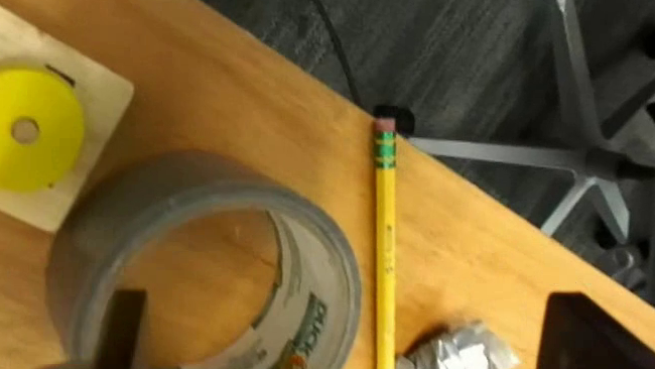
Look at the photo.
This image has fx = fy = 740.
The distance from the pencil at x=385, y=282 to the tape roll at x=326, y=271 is 0.059 m.
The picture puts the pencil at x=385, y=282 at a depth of 0.294 m.
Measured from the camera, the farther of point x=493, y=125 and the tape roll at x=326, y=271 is point x=493, y=125.
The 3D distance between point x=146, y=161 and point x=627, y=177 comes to 1.294 m.
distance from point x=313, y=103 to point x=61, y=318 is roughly 0.115 m
